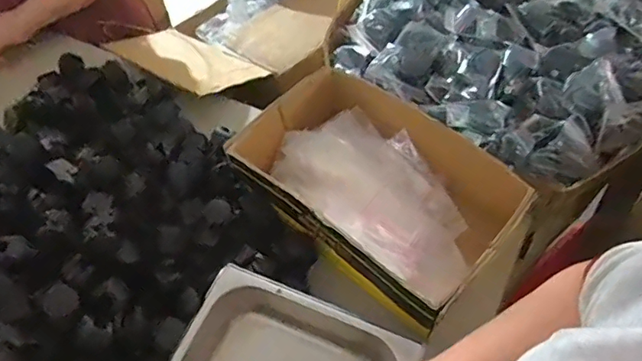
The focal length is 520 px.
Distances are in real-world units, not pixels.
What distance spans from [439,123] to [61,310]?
20.72 inches

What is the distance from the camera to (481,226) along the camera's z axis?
68.8cm

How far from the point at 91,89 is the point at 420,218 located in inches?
23.89

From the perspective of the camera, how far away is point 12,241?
62.6cm

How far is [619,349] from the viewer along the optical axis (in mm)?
279

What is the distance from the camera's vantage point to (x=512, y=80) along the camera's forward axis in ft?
2.522

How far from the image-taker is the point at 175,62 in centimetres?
94.8

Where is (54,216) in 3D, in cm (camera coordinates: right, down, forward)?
(-33.1, 4.5, 64.9)

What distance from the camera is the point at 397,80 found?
2.584ft

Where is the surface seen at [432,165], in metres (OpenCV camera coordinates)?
(0.157, -0.021, 0.735)

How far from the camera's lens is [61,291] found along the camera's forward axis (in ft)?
1.996

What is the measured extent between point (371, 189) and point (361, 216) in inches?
1.69

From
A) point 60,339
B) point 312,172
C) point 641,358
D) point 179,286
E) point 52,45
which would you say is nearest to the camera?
point 641,358

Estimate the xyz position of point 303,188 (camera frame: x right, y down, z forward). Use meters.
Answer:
(-0.026, 0.012, 0.760)

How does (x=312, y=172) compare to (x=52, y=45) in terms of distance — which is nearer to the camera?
(x=312, y=172)

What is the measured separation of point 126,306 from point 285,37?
0.588m

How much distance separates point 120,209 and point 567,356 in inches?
21.73

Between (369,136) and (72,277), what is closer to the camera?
(72,277)

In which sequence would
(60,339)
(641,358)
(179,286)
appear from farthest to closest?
(179,286), (60,339), (641,358)

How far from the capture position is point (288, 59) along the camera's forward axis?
1002mm

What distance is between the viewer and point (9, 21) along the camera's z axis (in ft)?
3.168

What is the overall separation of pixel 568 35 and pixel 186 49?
68.7 cm
